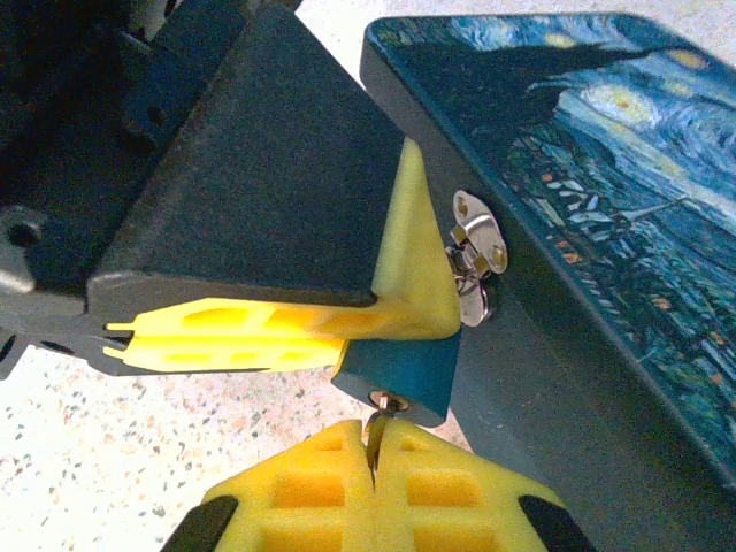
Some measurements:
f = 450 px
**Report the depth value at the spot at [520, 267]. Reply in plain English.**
That's 10.5 cm.

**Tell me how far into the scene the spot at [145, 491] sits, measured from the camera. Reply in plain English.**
Looks like 15.0 cm.

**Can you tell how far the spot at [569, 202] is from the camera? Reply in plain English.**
11.0 cm.

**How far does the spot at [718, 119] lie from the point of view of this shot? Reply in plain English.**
Estimated at 13.7 cm.

